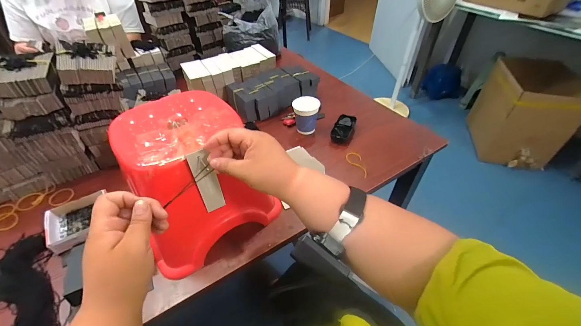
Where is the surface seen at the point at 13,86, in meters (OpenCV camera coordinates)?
(-0.525, -0.146, 0.511)

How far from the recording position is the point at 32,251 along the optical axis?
496 mm

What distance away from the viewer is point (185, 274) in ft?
1.583

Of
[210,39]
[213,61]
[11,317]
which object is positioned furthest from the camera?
[210,39]

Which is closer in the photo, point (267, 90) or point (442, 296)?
point (442, 296)

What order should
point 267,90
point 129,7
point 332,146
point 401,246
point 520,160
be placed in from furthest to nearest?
point 520,160 > point 129,7 > point 267,90 > point 332,146 > point 401,246

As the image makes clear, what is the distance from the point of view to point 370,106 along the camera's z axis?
2.811 ft

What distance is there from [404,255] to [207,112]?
1.255 ft

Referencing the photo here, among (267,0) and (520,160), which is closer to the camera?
(267,0)

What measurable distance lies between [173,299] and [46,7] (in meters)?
1.348

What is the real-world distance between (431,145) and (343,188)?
19.82 inches

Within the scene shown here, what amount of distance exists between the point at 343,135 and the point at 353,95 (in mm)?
212

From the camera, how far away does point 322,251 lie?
33.2cm

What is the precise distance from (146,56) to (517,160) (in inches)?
94.34

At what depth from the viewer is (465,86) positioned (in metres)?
2.341

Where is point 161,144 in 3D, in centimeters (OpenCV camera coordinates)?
(-19.6, -2.9, 41.0)

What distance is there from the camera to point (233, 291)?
899mm

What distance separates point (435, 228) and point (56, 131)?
735mm

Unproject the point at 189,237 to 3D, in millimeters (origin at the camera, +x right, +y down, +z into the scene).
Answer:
(-178, 131, 474)

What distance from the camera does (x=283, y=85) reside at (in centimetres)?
82.5

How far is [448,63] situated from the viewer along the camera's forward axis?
2.351m

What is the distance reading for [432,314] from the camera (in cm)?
28.1

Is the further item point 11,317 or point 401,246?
point 11,317
